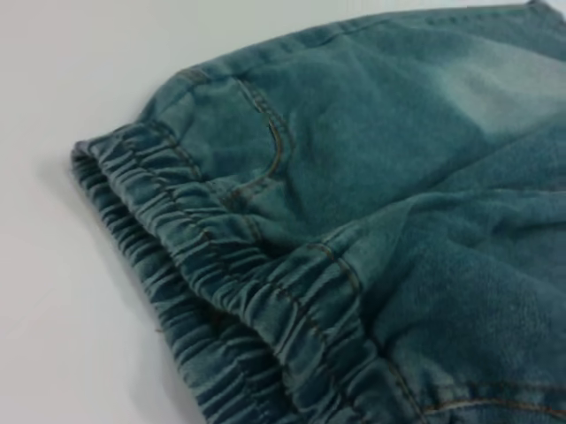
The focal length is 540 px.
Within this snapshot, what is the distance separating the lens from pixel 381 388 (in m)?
0.207

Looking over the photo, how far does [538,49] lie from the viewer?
467mm

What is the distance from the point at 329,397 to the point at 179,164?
125 millimetres

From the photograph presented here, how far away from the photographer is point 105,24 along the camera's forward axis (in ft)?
1.117

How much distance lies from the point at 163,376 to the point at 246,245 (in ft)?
0.206

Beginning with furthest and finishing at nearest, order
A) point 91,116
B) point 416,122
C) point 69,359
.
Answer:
point 416,122, point 91,116, point 69,359

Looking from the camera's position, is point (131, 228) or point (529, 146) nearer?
point (131, 228)

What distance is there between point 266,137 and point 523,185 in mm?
151

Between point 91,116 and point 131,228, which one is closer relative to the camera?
point 131,228

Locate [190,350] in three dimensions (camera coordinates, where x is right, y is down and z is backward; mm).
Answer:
(-32, 51, -203)

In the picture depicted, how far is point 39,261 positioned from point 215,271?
0.071 m

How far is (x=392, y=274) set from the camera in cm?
23.7

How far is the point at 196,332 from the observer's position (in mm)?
208

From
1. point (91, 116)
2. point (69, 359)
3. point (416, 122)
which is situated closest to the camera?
point (69, 359)

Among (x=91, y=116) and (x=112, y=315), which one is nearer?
(x=112, y=315)

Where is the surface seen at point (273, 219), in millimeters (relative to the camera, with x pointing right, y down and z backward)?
(-2, 2, -253)

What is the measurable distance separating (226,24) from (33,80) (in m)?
0.142

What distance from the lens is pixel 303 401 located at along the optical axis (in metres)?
0.199

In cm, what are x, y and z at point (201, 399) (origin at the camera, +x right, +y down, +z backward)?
(-2.7, 6.6, -19.3)

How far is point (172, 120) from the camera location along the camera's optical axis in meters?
0.275

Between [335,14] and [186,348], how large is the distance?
0.314 m

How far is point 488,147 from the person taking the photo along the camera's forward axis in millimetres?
342

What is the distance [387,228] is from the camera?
251 mm
